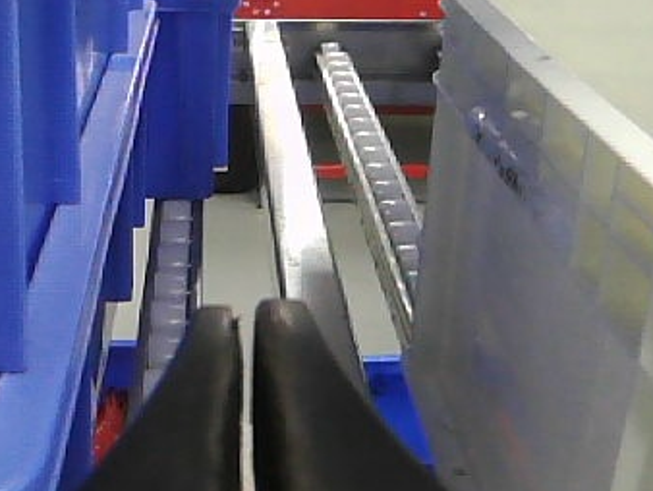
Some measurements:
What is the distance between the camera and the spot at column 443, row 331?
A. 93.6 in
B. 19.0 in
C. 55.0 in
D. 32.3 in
B. 19.0 in

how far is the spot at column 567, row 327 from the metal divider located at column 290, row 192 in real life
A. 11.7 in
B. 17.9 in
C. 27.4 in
B. 17.9 in

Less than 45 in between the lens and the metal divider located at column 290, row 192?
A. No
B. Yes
B. Yes

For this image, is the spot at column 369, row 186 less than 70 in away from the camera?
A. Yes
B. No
A. Yes

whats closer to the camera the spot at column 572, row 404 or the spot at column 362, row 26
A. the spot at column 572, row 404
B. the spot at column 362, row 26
A. the spot at column 572, row 404

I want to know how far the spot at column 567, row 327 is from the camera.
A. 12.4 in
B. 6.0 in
A. 12.4 in

